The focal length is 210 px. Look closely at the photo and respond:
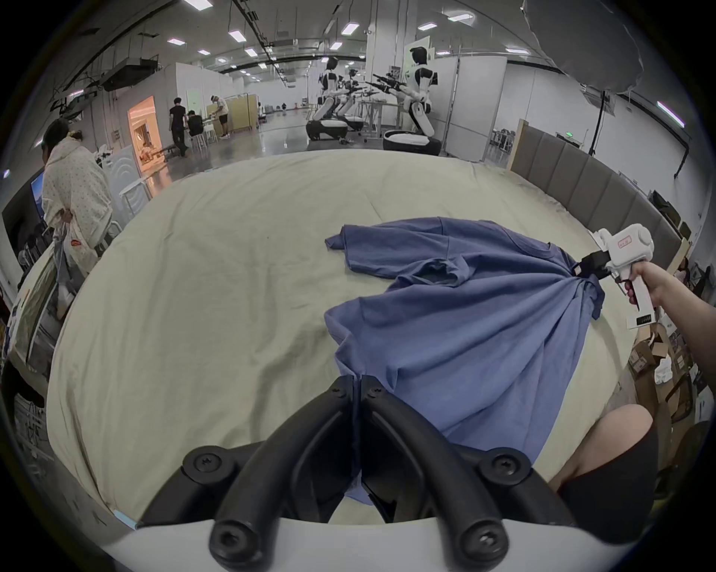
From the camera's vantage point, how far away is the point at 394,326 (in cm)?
20.0

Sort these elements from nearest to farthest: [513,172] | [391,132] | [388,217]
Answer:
[388,217]
[513,172]
[391,132]

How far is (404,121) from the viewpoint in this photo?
379.6cm

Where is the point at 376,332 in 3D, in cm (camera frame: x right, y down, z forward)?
(1.7, 4.3, 19.6)

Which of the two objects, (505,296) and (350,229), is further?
(350,229)

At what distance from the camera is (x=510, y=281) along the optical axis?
24.7 centimetres

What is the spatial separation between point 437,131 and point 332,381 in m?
4.109

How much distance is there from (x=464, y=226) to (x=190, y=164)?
16.828 feet

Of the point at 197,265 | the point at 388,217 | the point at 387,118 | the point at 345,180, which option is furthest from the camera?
the point at 387,118

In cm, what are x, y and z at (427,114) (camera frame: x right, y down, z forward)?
(126.2, -314.2, 289.0)

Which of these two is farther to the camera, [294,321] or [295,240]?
[295,240]

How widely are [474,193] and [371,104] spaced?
12.263 ft

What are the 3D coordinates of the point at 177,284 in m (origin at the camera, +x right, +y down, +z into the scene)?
(-0.292, -0.004, 0.260)

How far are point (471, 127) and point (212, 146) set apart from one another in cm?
598.5

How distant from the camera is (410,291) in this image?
21.0 cm

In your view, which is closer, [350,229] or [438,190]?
[350,229]

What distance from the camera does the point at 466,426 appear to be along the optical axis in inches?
5.44

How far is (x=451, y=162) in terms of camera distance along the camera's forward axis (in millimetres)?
840

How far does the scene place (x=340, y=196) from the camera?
1.516ft

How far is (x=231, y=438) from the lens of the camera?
0.459 feet

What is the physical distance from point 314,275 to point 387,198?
0.293 metres

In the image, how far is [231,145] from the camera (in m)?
3.629

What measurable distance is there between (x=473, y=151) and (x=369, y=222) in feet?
10.130
